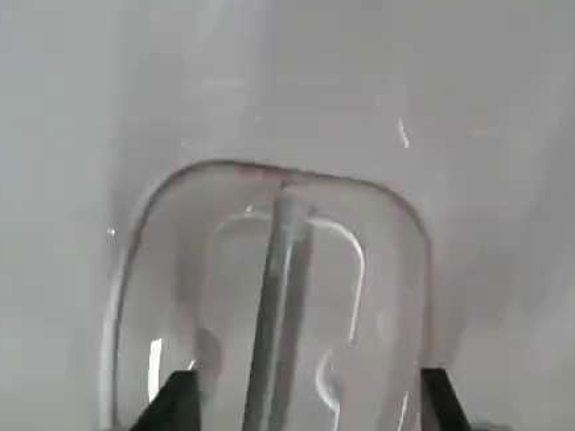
What left-right and up-down translation of the end effector aligns it with the lid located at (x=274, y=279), leaving depth alone?
Translate 1.2 centimeters left and 3.2 centimeters up.
Find the depth of the lid.
It's about 15.4 centimeters away.
